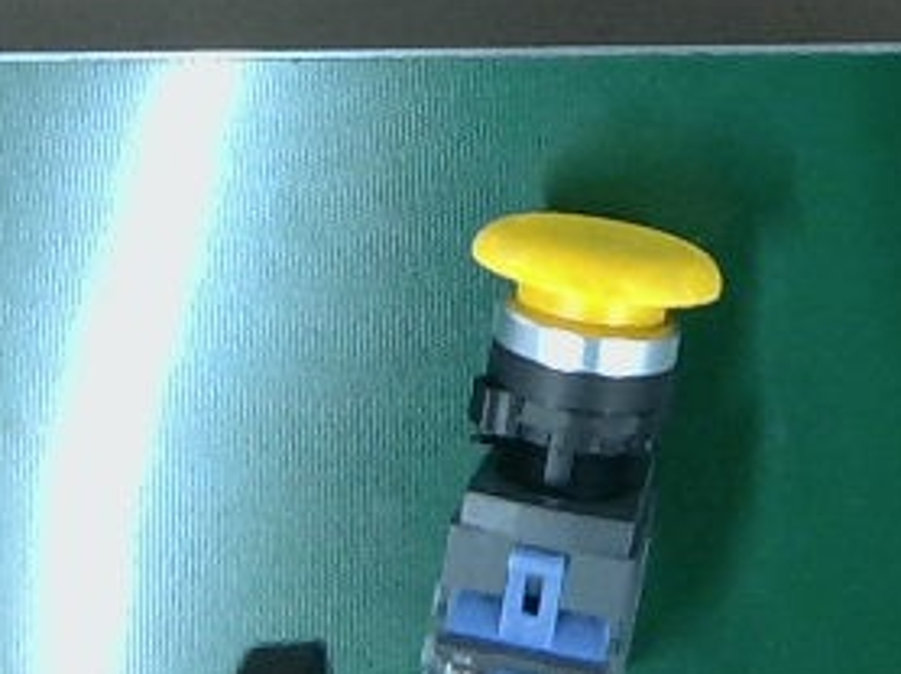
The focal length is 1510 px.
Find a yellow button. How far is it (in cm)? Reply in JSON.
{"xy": [585, 270], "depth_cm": 23.4}
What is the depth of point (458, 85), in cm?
25.6
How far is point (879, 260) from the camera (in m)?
0.252
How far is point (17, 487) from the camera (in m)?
0.266
